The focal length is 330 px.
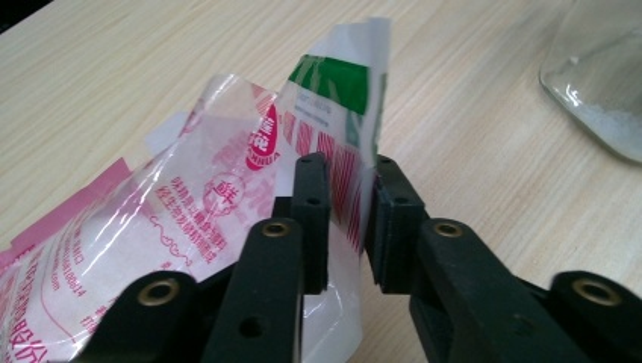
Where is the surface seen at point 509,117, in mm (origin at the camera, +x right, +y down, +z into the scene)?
(95, -32, 164)

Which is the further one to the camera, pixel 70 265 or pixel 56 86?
pixel 56 86

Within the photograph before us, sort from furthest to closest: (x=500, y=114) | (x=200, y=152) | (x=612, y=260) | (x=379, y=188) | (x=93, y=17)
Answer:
1. (x=93, y=17)
2. (x=200, y=152)
3. (x=500, y=114)
4. (x=612, y=260)
5. (x=379, y=188)

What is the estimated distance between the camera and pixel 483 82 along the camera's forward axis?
0.177 meters

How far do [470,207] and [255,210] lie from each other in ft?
0.335

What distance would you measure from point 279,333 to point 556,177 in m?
0.148

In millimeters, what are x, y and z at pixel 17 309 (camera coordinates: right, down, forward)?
(-151, 63, 162)

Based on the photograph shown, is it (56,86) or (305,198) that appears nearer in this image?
(305,198)

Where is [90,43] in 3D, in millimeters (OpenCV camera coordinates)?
(-199, -120, 281)

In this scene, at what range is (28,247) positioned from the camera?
18.5 centimetres

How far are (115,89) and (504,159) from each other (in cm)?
26.0

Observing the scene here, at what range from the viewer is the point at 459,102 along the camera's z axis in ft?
0.572

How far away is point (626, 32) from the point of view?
0.571 feet

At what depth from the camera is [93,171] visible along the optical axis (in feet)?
0.670

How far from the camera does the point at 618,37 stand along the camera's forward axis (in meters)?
0.174

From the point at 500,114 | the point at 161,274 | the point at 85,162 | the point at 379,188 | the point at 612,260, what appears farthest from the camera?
the point at 85,162

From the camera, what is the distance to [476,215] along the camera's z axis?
14.4cm

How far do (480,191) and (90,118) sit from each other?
0.254 metres

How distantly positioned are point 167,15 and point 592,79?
11.95 inches

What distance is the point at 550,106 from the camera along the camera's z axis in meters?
0.162

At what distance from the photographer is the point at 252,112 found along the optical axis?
0.639ft

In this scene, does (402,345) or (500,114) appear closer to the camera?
(402,345)
